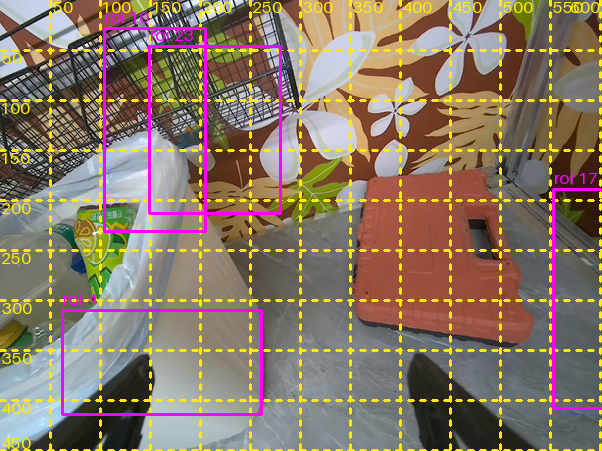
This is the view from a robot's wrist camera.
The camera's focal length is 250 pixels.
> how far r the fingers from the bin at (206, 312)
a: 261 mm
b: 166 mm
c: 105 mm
b
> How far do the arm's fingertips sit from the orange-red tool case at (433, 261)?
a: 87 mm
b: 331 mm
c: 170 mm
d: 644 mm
b
